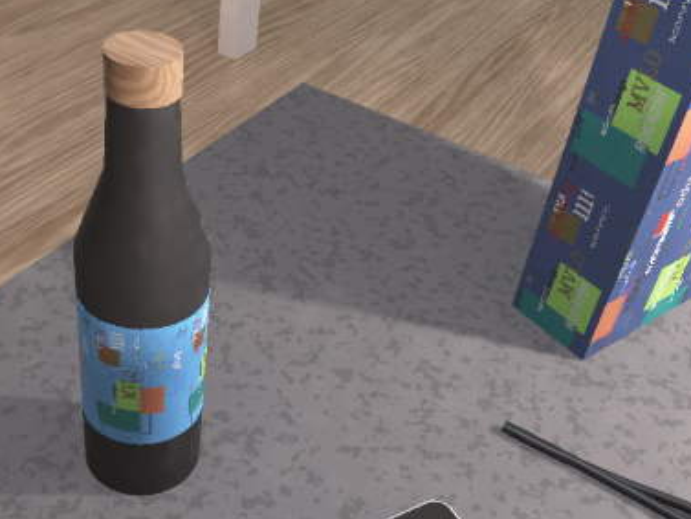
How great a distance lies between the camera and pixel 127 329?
1.308 ft

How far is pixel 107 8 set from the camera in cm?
237.0

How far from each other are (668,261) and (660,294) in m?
0.034

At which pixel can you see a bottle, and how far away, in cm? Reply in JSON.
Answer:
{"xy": [142, 279], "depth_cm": 38.4}

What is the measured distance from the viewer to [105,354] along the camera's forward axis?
0.412m

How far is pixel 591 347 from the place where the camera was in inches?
23.35

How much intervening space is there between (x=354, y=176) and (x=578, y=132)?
0.224 meters

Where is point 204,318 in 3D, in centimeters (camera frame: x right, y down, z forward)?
(-6.4, 2.7, 42.5)

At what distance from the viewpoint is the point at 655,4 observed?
484mm

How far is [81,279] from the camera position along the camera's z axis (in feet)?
1.299

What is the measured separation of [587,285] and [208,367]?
0.767ft

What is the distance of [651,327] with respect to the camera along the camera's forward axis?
634mm

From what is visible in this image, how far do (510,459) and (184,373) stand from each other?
0.659 ft

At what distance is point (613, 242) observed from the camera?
1.805ft

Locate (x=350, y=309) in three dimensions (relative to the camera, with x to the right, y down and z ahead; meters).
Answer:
(0.003, 0.032, 0.606)

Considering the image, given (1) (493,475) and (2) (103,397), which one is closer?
(2) (103,397)

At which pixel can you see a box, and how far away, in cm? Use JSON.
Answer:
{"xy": [684, 129], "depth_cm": 49.8}
